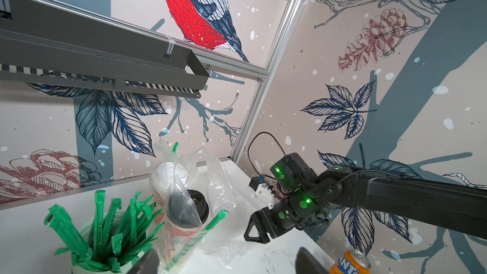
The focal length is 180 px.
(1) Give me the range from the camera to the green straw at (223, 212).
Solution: 13.3 inches
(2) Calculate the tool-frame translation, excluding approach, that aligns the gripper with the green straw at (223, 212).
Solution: left by 0.1 inches and down by 6.2 inches
